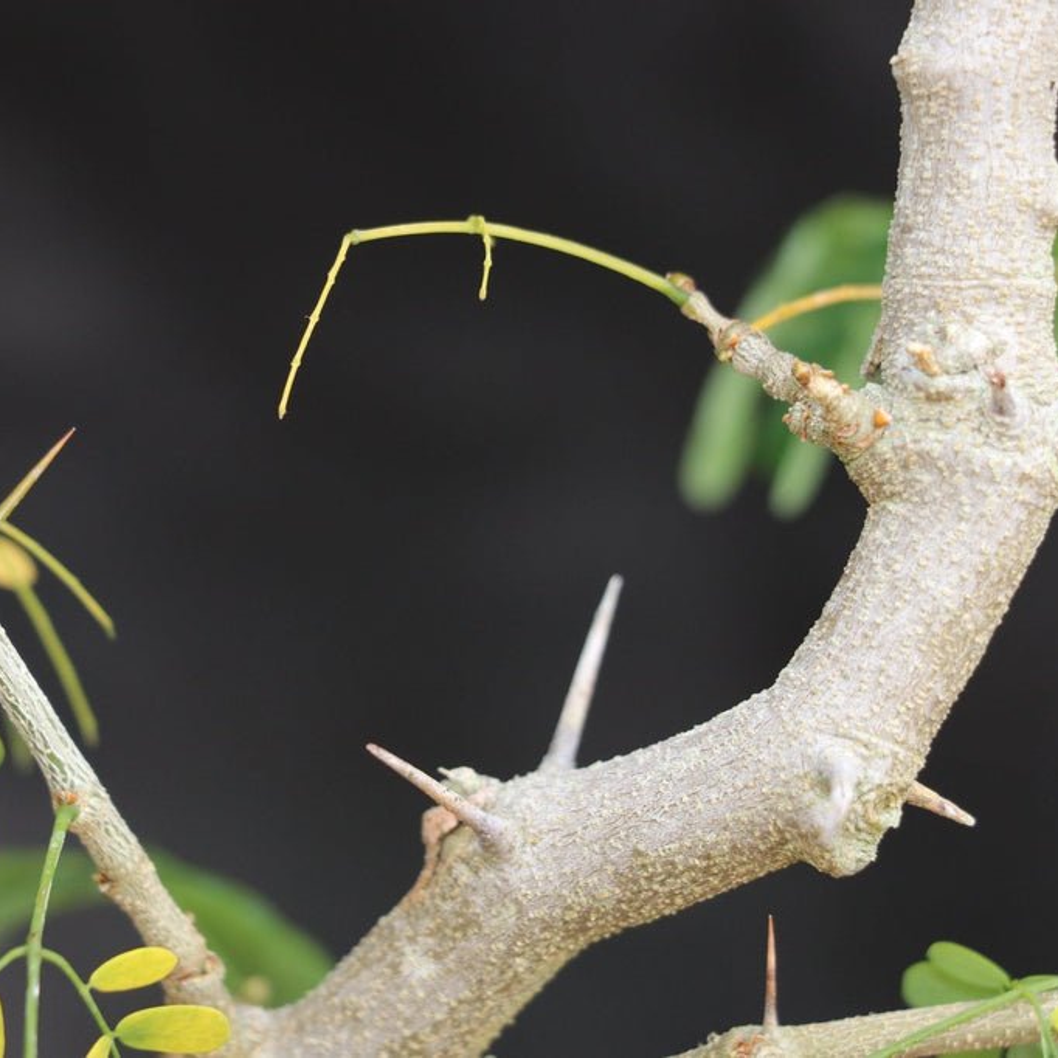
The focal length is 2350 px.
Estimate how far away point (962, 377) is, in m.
0.25
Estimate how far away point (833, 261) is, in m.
0.38
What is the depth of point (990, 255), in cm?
25.3
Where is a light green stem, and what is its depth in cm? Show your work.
Location: (487, 236)
Endpoints: (320, 292), (681, 280)
Size in pixels = sqrt((681 - 320)**2 + (292 - 280)**2) = 361 px
Real size ~ 3.9 cm
Depth = focal length * real size / size in pixels = 2350 * 3.9 / 361 = 25.4 cm
